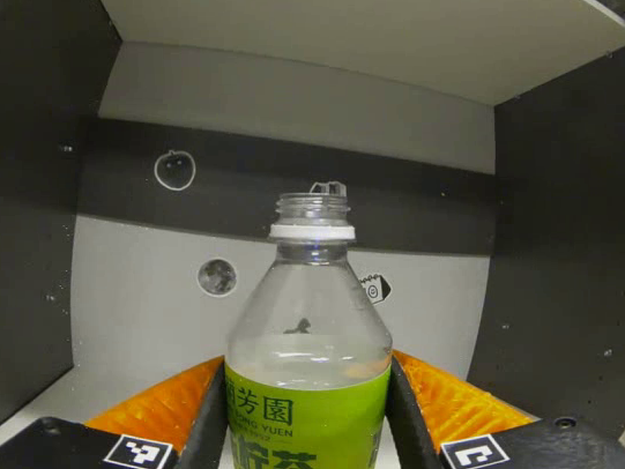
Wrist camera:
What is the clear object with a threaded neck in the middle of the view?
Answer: It is a plastic bottle.
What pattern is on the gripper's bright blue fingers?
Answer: The fingers are orange, not blue.
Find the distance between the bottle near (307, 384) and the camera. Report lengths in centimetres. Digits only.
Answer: 11.0
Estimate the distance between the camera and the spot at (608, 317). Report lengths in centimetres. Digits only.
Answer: 23.7
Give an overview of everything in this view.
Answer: A gripper is around a clear plastic bottle with a green label and no cap, inside a box-like compartment. The compartment has dark side walls and a grey back wall crossed by a dark band. A few small stickers or pictures are on the back wall.
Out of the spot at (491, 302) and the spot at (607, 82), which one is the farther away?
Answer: spot at (491, 302)
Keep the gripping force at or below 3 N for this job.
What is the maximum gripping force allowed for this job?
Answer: The maximum gripping force is 3 N.
